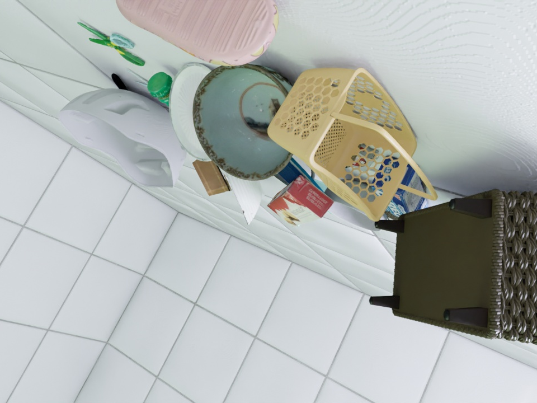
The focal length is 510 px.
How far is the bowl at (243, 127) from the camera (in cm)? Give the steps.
Edge pixels: (245, 64), (245, 180)
Actual size parallel to the image plane ≈ 16.2 cm
Apparent size = 180 − 64 = 116 px
Distance from the camera = focal length × actual size / apparent size = 510 × 16.2 / 116 = 71.2 cm
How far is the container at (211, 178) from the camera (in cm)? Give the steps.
Edge pixels: (198, 160), (216, 194)
Actual size parallel to the image plane ≈ 9.9 cm
Apparent size = √((216 − 198)² + (194 − 160)²) = 38 px
Distance from the camera = focal length × actual size / apparent size = 510 × 9.9 / 38 = 132.9 cm
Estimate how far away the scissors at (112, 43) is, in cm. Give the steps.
Edge pixels: (78, 24), (143, 59)
Actual size parallel to the image plane ≈ 12.7 cm
Apparent size = √((143 − 78)² + (59 − 24)²) = 74 px
Distance from the camera = focal length × actual size / apparent size = 510 × 12.7 / 74 = 87.5 cm
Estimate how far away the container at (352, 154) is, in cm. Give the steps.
Edge pixels: (297, 78), (436, 199)
Actual size parallel to the image plane ≈ 22.3 cm
Apparent size = √((436 − 297)² + (199 − 78)²) = 184 px
Distance from the camera = focal length × actual size / apparent size = 510 × 22.3 / 184 = 61.8 cm
